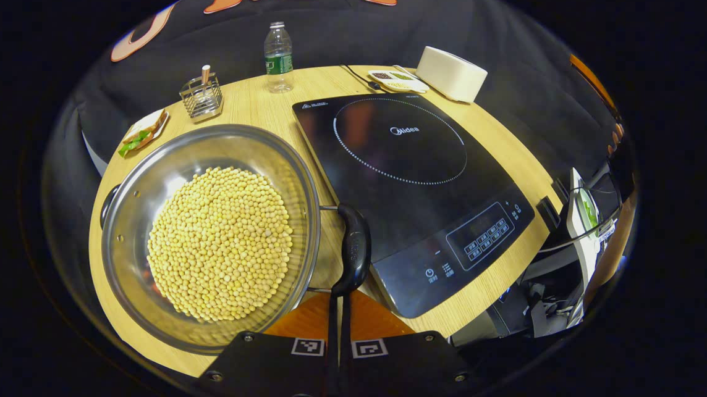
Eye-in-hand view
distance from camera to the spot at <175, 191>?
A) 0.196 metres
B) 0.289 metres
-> A
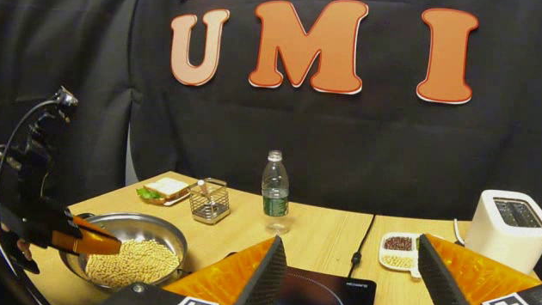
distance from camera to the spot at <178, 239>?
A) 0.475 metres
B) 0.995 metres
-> A
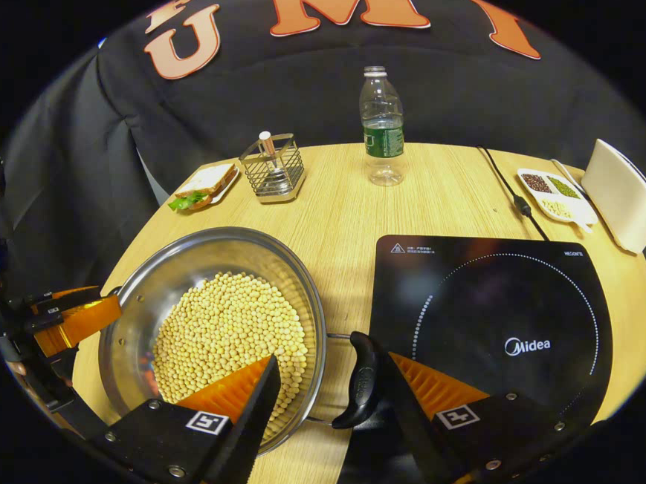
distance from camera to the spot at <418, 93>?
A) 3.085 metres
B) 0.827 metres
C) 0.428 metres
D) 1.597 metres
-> C
